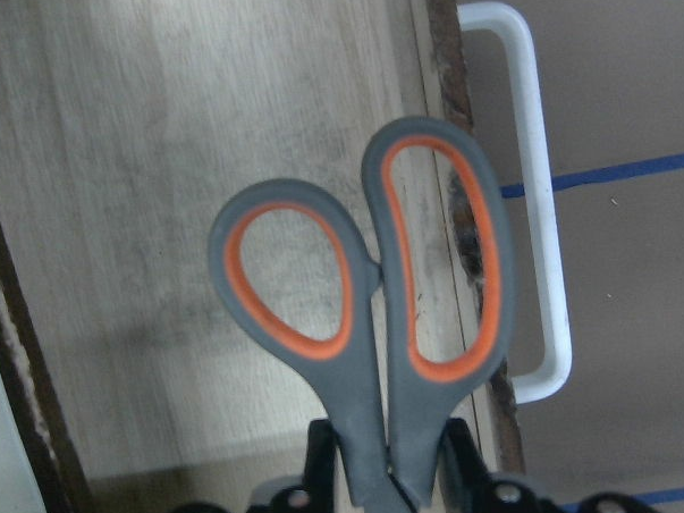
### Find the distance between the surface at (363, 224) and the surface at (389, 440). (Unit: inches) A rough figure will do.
~5 in

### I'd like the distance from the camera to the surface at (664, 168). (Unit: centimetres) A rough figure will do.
~35 cm

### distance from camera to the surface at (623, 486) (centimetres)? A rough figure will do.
~39 cm

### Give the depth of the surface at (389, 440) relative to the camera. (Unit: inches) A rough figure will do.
~6 in

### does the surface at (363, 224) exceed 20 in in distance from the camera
No

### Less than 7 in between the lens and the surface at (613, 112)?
No

